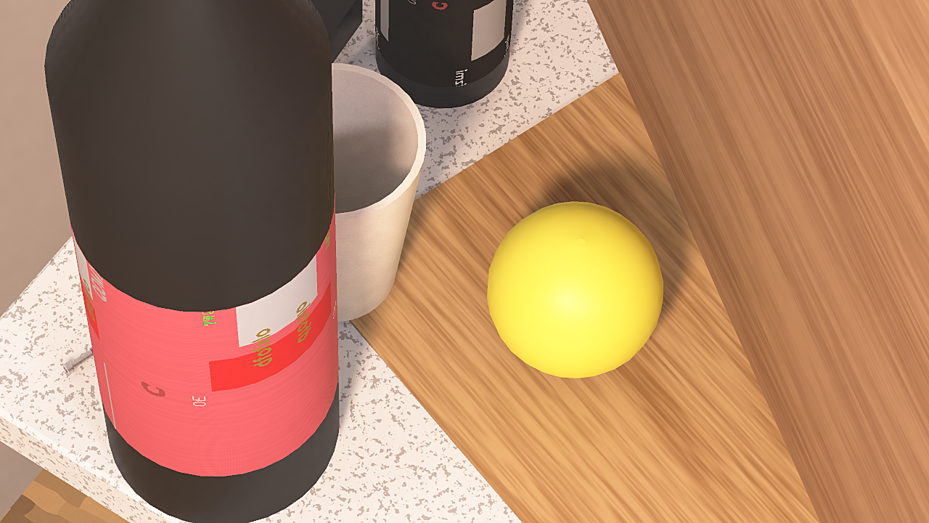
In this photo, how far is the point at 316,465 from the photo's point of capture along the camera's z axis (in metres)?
1.01

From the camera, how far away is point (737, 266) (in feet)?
3.38

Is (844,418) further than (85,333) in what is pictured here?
No

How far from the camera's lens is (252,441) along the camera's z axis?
37.60 inches

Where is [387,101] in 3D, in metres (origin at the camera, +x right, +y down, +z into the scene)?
(-0.029, -0.060, 1.008)

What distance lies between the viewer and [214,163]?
80.8 cm

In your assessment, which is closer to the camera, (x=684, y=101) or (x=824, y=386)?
(x=824, y=386)

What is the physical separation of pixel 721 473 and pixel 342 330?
0.16 metres

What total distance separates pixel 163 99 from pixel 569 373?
266mm

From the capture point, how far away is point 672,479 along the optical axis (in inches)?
40.13

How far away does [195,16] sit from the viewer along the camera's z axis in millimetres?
783

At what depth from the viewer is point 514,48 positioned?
3.696 ft

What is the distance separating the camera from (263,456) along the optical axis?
0.97 meters

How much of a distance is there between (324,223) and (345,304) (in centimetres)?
15.7

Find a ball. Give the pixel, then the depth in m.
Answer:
[575,290], 0.990 m

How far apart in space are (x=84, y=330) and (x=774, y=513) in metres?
0.27

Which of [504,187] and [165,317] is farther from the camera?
[504,187]

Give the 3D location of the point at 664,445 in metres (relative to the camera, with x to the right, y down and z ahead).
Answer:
(0.076, 0.070, 1.027)
